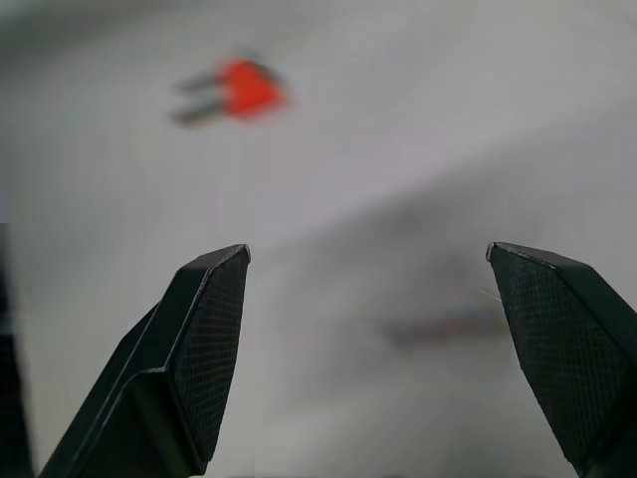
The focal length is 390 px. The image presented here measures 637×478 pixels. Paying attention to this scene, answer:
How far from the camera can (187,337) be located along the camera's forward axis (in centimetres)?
6.3

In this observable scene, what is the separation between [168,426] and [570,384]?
6.9 cm

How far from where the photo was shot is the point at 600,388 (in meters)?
0.06

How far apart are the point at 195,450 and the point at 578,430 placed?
66mm

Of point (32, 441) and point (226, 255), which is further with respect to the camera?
point (32, 441)

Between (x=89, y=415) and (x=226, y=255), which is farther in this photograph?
(x=226, y=255)

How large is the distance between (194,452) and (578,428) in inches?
2.59

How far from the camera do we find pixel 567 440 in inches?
2.77

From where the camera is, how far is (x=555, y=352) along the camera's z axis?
0.242 feet

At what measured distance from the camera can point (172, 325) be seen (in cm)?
6.4

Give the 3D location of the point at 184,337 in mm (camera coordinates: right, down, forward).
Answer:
(-21, 16, 63)

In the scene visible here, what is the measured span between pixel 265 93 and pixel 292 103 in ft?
0.07

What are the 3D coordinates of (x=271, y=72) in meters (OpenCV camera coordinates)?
(-0.029, -0.110, 0.261)

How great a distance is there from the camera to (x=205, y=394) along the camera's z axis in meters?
0.07

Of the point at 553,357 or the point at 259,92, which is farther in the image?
the point at 259,92

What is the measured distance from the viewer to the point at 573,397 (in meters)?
0.07

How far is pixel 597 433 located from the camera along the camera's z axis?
2.48 inches

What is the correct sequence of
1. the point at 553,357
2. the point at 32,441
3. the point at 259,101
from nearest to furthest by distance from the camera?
the point at 553,357, the point at 32,441, the point at 259,101

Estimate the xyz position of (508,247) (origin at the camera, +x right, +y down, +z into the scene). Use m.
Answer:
(0.047, 0.002, 0.097)

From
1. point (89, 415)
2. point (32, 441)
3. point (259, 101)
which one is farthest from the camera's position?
point (259, 101)

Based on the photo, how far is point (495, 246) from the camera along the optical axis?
0.10m
